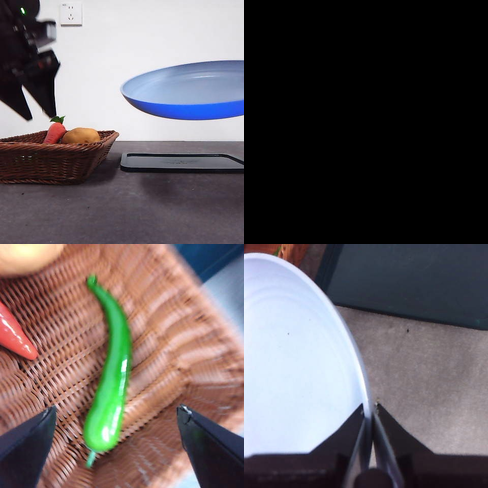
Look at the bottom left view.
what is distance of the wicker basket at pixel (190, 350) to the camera 21.9 cm or so.
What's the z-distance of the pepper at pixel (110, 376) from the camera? Maybe 20.2 cm.
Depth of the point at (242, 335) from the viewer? It's about 25.7 cm away.
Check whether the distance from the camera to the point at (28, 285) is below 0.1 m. No.
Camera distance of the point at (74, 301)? 23.7 cm.
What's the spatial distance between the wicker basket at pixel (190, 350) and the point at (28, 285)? ~17.3 cm
